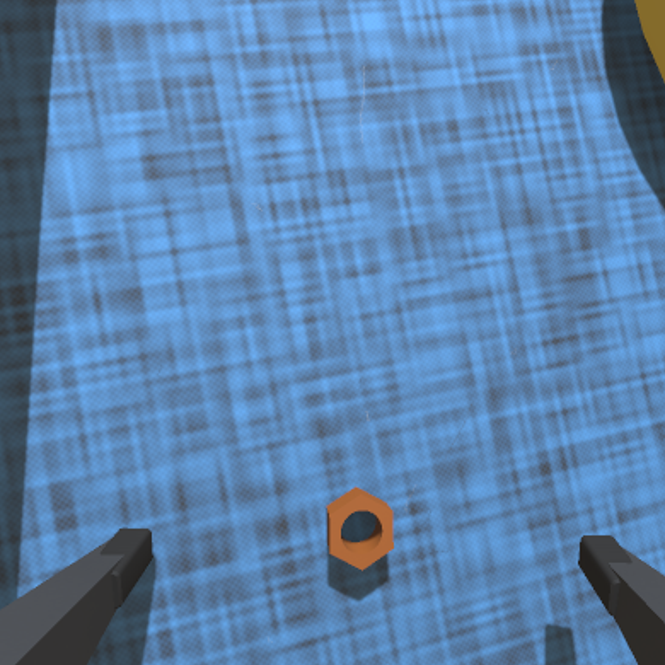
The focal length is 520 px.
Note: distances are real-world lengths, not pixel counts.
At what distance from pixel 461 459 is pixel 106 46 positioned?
146 millimetres

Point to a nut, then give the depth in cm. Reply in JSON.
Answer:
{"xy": [367, 546], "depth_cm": 13.4}

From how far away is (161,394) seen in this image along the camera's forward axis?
135 millimetres

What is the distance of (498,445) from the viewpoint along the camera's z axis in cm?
14.4

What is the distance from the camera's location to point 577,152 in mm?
152

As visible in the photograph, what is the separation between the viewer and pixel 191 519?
0.13 m

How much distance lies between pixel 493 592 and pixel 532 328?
0.243 feet

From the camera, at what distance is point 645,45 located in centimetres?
15.7

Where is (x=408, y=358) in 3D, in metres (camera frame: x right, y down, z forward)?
(0.021, 0.007, 0.143)

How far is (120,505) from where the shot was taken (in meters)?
0.13

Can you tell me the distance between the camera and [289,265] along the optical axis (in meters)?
0.14

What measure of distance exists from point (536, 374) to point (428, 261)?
0.147 feet

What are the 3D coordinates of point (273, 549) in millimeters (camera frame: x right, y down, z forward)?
(-15, 56, 136)

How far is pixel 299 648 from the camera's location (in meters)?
0.14
